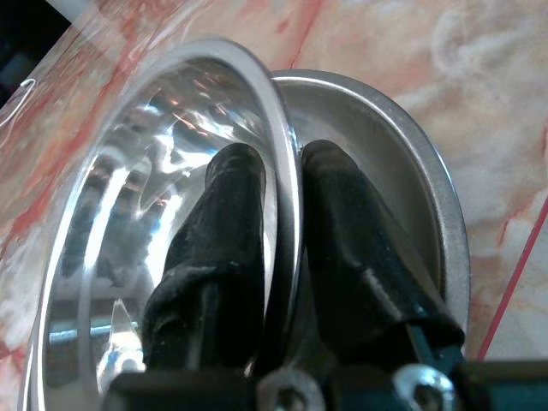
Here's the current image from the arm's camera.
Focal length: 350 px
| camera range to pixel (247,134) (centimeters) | 12 |
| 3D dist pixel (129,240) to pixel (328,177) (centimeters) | 13 |
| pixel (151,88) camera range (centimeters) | 14 |
